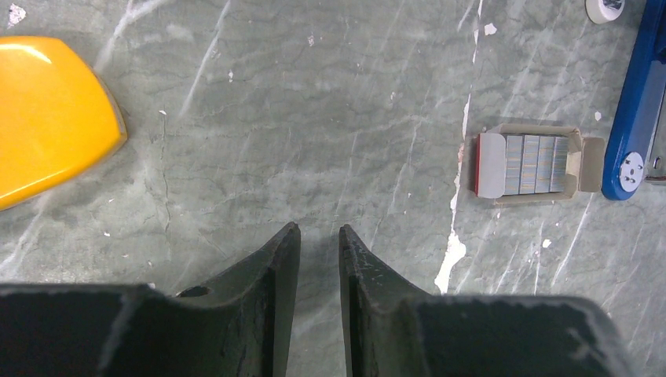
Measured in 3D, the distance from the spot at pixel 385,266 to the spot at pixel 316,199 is 6.7 cm.
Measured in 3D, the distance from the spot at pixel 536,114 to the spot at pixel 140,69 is 21.4 cm.
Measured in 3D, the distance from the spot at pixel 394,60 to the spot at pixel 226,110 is 8.4 cm.
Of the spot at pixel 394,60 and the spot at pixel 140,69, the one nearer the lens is the spot at pixel 140,69.
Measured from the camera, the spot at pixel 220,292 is 7.6 cm away.
